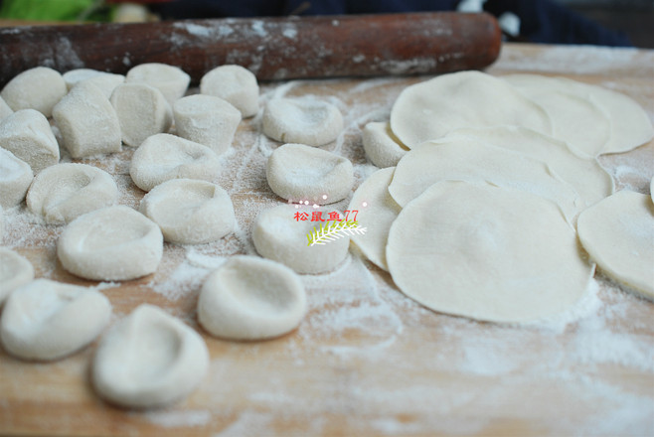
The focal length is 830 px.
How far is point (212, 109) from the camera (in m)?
0.413
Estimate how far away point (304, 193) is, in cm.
37.9
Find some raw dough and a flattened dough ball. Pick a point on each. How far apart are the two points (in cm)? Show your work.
Raw dough: pixel (486, 254), depth ≈ 33.8 cm
Flattened dough ball: pixel (148, 360), depth ≈ 29.3 cm
Offset across the image ≈ 13.2 cm
Depth offset = 33.8 − 29.3 = 4.5 cm
Total distance = √(offset across the image² + depth offset²) = √(13.2² + 4.5²) = 13.9 cm
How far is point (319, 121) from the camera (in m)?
0.429
